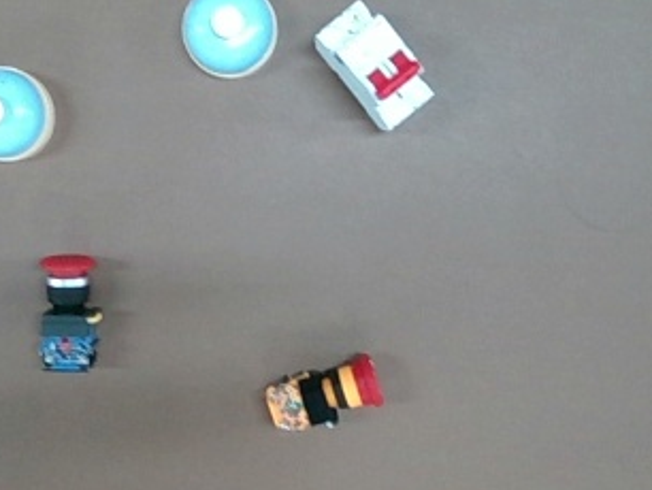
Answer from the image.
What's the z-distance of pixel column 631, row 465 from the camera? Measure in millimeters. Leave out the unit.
607
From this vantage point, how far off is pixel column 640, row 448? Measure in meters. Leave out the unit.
0.606
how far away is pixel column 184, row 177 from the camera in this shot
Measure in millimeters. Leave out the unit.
573
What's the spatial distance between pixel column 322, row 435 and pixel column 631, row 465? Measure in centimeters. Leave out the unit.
22.5
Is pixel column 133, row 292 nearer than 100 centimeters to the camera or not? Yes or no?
Yes
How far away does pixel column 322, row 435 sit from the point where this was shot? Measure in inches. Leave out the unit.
23.3
